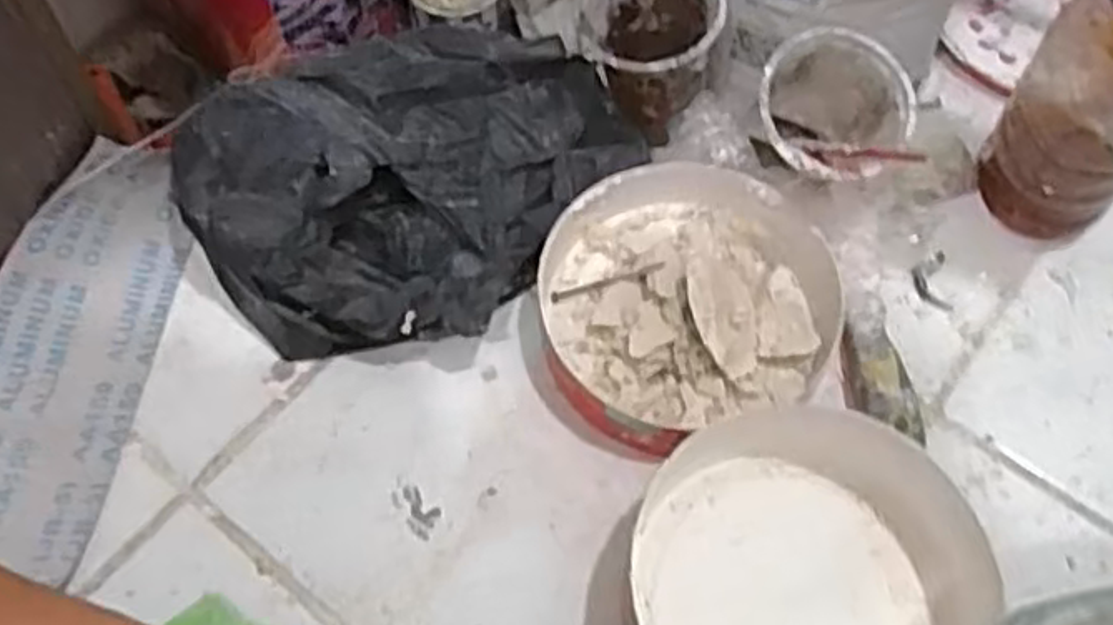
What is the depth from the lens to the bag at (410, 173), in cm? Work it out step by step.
Opposite edges: (170, 158), (647, 158)
True size parallel to the image plane ≈ 29.3 cm
Size in pixels = 647 - 170 = 477 px
Focal length ≈ 1040 px
Distance = focal length · true size / size in pixels = 1040 · 29.3 / 477 = 63.9 cm
